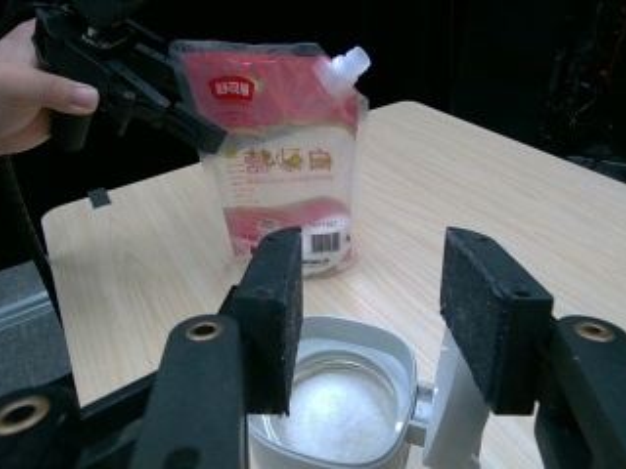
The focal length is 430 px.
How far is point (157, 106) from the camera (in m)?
0.30
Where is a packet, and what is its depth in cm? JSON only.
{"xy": [270, 90], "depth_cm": 30.7}
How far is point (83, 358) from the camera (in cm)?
33.5
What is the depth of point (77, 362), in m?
0.33
